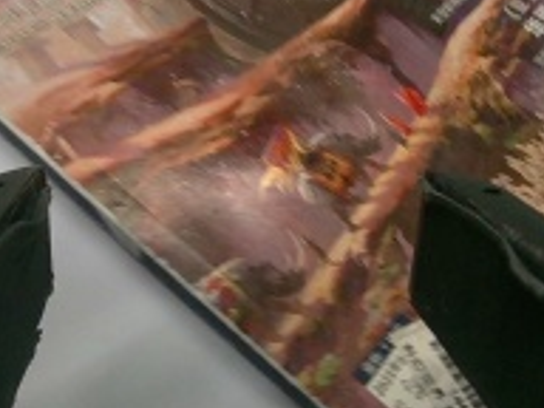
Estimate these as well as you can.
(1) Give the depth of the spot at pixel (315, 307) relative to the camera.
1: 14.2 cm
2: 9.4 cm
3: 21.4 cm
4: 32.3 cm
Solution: 1
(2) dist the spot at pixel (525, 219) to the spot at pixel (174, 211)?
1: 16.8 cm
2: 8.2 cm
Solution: 2
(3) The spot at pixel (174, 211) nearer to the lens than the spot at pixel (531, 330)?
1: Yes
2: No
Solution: 2
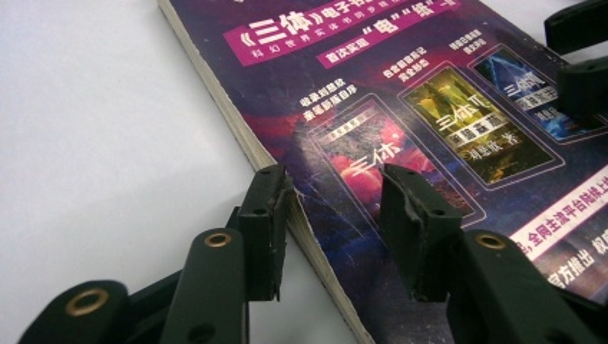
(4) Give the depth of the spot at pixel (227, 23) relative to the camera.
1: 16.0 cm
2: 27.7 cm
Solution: 1
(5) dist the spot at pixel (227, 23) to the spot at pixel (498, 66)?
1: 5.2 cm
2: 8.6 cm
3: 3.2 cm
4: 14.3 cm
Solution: 4
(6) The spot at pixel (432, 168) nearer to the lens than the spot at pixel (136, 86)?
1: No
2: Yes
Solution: 2
